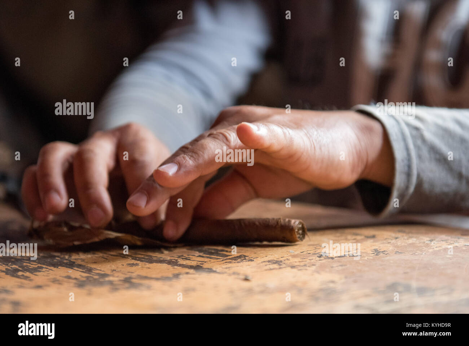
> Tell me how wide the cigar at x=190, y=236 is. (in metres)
It measures about 0.015 m.
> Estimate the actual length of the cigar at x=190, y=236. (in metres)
Somewhere around 0.170 m.
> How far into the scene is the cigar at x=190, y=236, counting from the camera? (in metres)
It's roughly 0.370 m from the lens.
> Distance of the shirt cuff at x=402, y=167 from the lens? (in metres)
Estimated at 0.400 m.
